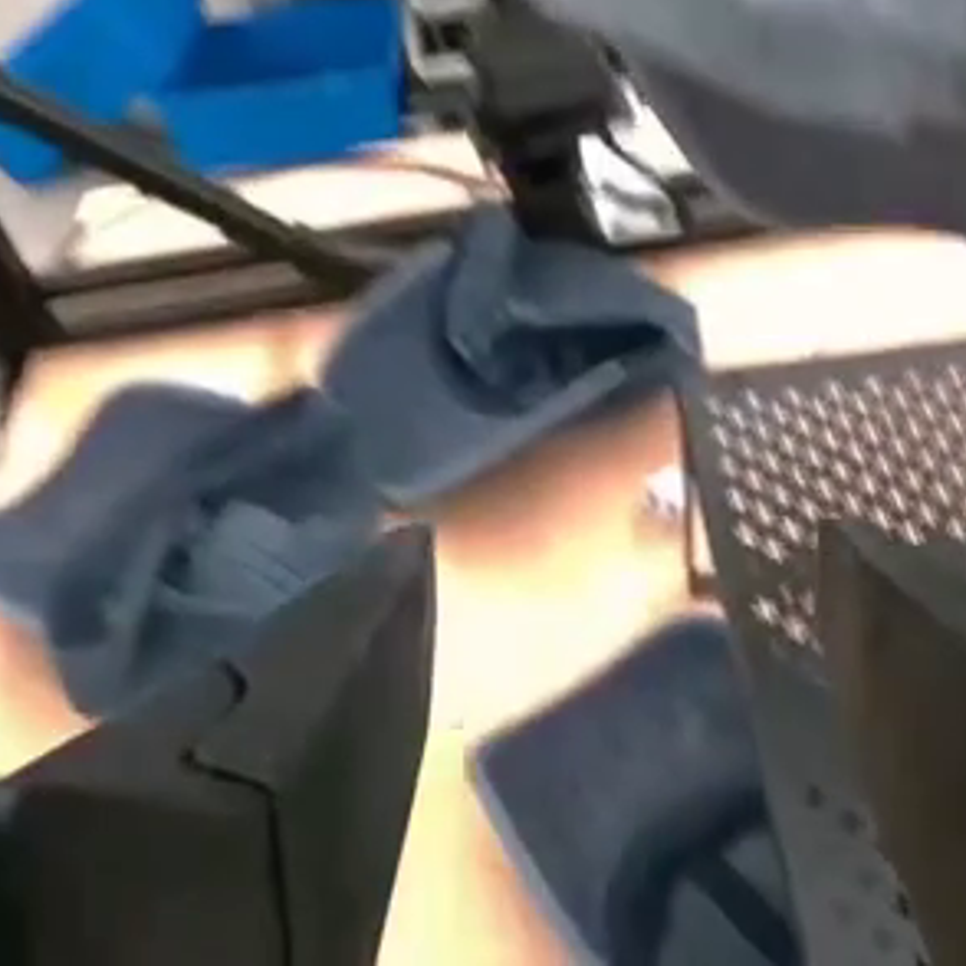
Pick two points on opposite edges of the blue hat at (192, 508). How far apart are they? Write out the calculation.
Real size: about 18.4 cm
Edge pixels: (31, 630), (330, 405)
Apparent size = sqrt((330 - 31)^2 + (630 - 405)^2) = 374 px
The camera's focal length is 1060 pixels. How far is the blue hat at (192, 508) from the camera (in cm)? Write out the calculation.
Depth = focal length * real size / apparent size = 1060 * 18.4 / 374 = 52.1 cm
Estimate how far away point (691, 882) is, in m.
0.428
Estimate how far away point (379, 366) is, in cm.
62.7
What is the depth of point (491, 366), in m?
0.639
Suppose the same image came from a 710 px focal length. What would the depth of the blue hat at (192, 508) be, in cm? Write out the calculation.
Depth = focal length * real size / apparent size = 710 * 18.4 / 374 = 34.9 cm
